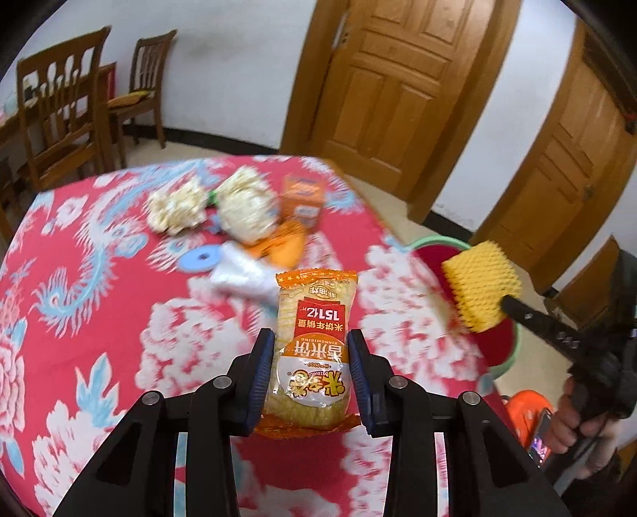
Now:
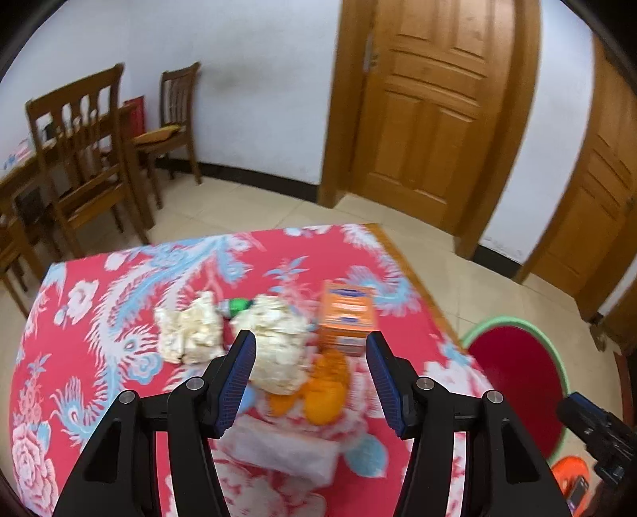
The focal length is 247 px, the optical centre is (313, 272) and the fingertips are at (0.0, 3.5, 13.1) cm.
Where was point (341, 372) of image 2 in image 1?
[298, 230]
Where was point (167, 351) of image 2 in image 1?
[156, 223]
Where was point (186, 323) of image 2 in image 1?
[176, 196]
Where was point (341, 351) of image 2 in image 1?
[298, 221]
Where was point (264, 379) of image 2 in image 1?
[239, 221]
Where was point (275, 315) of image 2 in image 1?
[251, 175]
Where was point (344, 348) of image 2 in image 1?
[301, 220]
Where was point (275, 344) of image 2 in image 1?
[250, 197]
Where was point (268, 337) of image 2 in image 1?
[245, 191]
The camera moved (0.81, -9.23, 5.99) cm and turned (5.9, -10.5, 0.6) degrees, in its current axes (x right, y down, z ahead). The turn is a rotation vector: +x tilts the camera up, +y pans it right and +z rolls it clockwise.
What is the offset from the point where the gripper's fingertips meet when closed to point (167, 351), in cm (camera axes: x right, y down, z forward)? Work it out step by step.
Same point in image 1: (156, 223)
Lens distortion: too large to triangulate
Depth ≈ 17.4 cm
Right of the camera ≈ -12.3 cm
Down from the camera ≈ 6.7 cm
Offset = (right, down, depth) - fingertips = (-12.3, 6.7, 17.4) - (0.0, 3.5, 13.1) = (-12.3, 3.2, 4.3) cm
Would the fingertips close on that exact spot? no
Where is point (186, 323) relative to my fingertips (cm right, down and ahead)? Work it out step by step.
Same point in image 1: (176, 196)
Lens distortion: too large to triangulate
Depth ≈ 17.7 cm
Right of the camera ≈ -10.2 cm
Down from the camera ≈ 4.1 cm
Offset = (right, down, depth) - fingertips = (-10.2, 4.1, 17.7) - (0.0, 3.5, 13.1) = (-10.2, 0.6, 4.6) cm
Would the fingertips close on that exact spot? no
